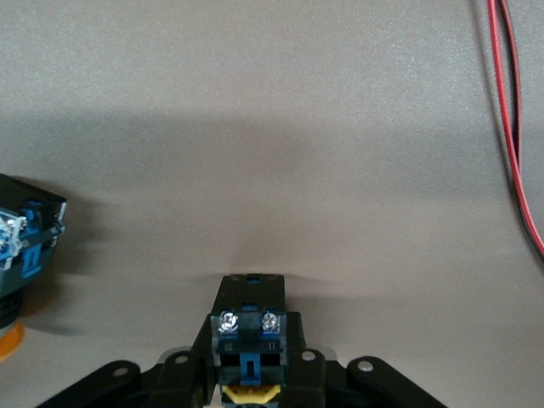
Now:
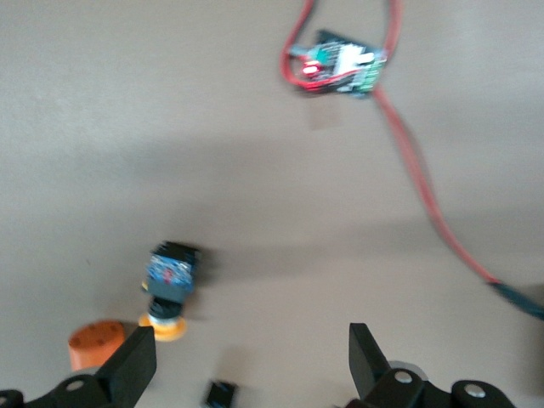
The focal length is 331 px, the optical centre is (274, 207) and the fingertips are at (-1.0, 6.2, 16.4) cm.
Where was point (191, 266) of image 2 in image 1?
[29, 224]
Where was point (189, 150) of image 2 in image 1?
out of view
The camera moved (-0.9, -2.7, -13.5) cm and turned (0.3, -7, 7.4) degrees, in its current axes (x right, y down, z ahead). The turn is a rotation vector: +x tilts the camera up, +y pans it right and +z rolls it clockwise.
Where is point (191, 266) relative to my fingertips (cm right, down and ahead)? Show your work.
Match in image 1: (29, 224)
Lens distortion: small
Corrected for the turn = (29, 224) rotated by (-0.3, 7, -7.4) degrees = (90, 251)
Disparity in x = 90 - 191 = -101 px
Pixels from centre = 90 - 274 = -184 px
Depth = (focal length · move right - pixels from centre · move ahead) / disparity = (331 · (-0.9) - (-184) · (-13.5)) / (-101) = (-297.9 - 2484) / (-101) = -2781.9 / (-101) = 27.5 cm
Right of the camera = (x - centre x) · depth / focal length = (191 - 274) · 27.5 / 331 = -6.9 cm
Down from the camera = (y - centre y) · depth / focal length = (266 - 207) · 27.5 / 331 = 4.9 cm
Offset = (right, down, depth) - fingertips = (-6.9, 4.9, 27.5) - (-1.0, 6.2, 16.4) = (-5.9, -1.3, 11.1) cm
Between the fingers? no
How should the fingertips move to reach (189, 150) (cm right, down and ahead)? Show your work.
Match in image 1: out of view, so can't triangulate
Depth by eye ≈ 26.7 cm
Right of the camera = (x - centre x) · depth / focal length = (189 - 274) · 26.7 / 331 = -6.9 cm
Down from the camera = (y - centre y) · depth / focal length = (150 - 207) · 26.7 / 331 = -4.6 cm
Offset = (right, down, depth) - fingertips = (-6.9, -4.6, 26.7) - (-1.0, 6.2, 16.4) = (-5.9, -10.8, 10.3) cm
Between the fingers? no
